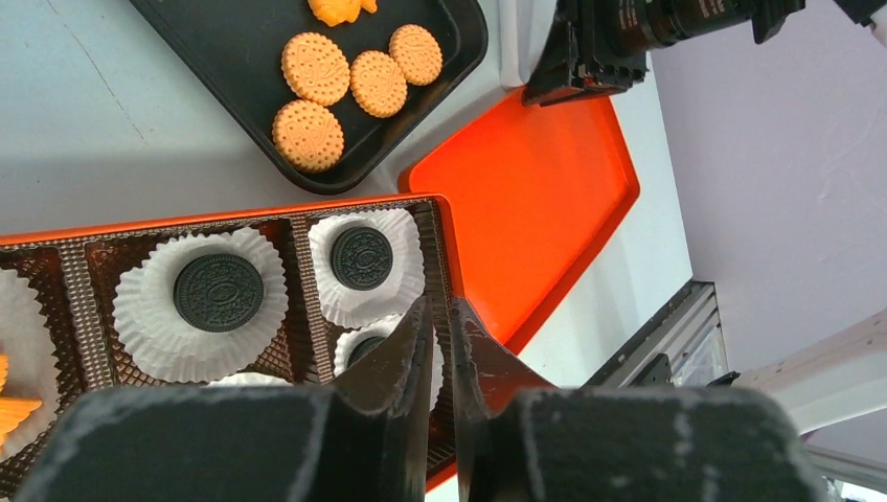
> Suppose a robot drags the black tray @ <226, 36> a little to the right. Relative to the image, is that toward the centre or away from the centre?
toward the centre
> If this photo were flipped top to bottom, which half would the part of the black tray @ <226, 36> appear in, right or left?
left
